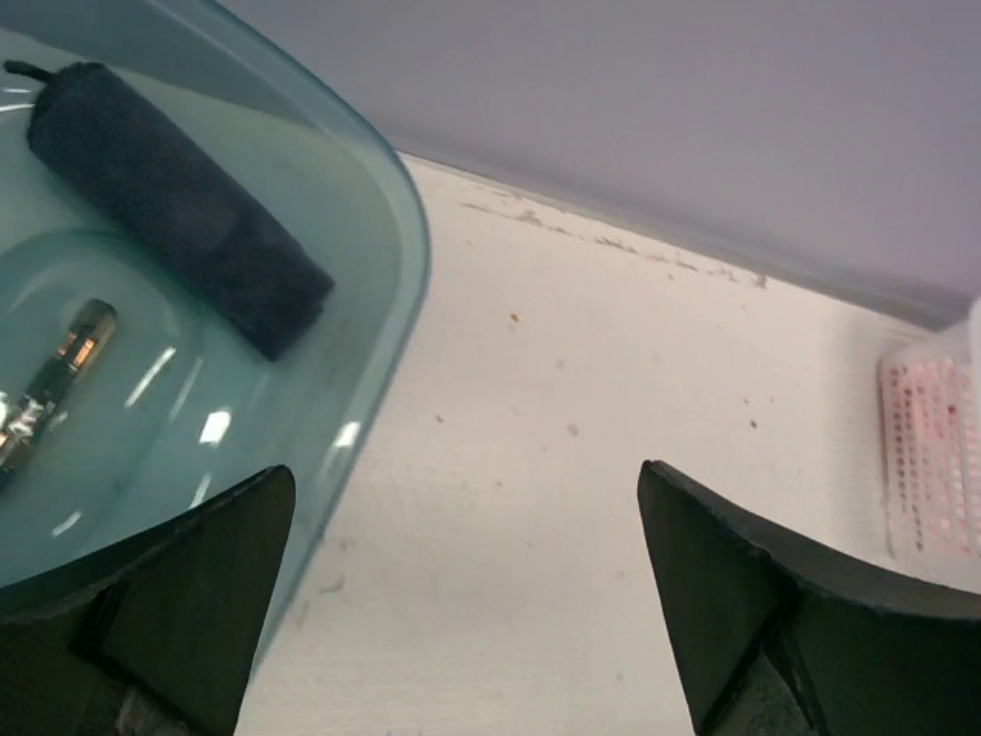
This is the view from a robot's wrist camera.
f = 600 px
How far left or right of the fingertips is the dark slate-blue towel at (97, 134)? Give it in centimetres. left: 17.0
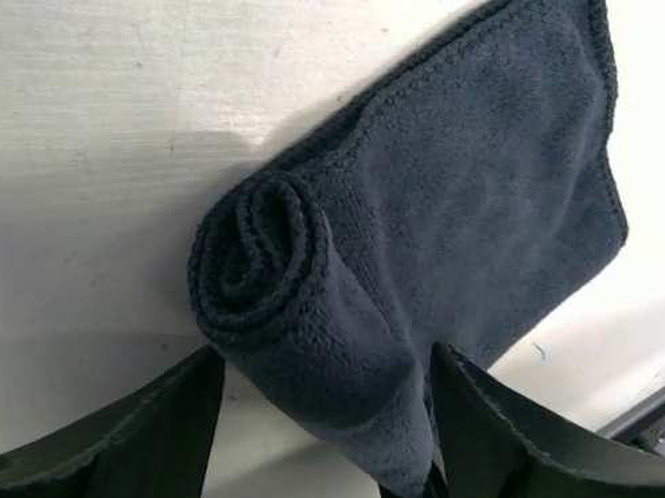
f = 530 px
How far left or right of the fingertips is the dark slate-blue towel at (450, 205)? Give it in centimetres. right: 3.8
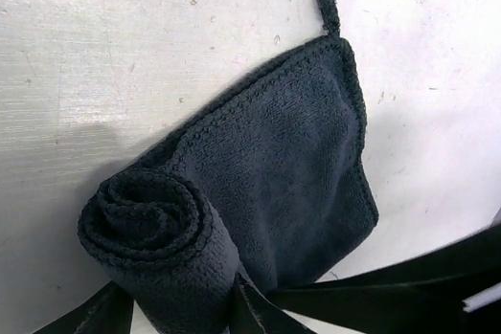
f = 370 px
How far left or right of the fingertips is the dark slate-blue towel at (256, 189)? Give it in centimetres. right: 3.3
